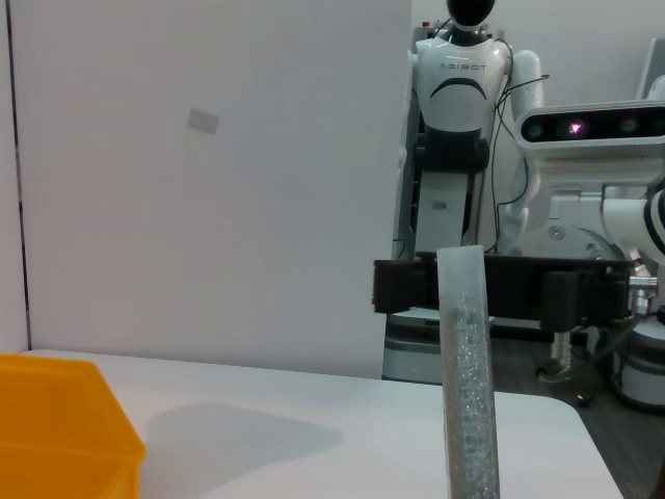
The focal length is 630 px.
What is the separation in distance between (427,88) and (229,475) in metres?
1.80

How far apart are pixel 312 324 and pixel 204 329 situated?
0.12m

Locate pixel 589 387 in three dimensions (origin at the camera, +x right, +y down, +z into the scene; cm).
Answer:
(97.7, 50.0, 236.5)

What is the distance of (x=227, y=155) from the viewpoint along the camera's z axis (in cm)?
65.4

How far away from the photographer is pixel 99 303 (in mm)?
705

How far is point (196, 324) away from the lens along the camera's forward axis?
2.296 feet

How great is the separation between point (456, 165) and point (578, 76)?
0.63 metres

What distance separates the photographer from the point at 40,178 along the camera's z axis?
0.68 meters

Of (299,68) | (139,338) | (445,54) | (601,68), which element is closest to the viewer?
(299,68)

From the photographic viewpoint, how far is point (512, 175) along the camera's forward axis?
2235mm

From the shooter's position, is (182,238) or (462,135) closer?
(182,238)

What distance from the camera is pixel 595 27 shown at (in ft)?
7.71

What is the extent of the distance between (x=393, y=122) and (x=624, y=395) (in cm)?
204.2

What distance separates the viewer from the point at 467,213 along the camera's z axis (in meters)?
2.37

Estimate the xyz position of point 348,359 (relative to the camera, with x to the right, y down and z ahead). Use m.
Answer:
(0.025, 0.117, 0.692)

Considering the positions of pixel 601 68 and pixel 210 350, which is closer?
pixel 210 350

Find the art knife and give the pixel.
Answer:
(464,385)

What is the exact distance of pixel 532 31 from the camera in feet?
7.78
